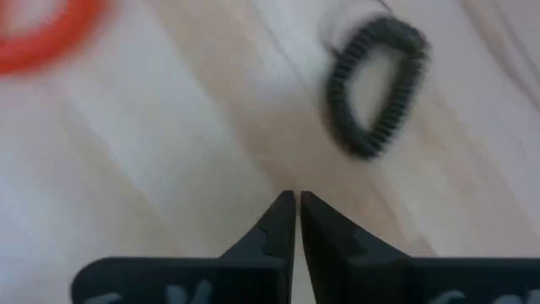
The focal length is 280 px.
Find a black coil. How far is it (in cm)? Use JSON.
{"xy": [386, 32], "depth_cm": 10.8}
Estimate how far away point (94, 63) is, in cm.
10.3
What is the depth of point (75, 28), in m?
0.101
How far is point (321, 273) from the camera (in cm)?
7.7
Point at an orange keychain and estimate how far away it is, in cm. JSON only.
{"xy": [29, 51], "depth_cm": 9.9}
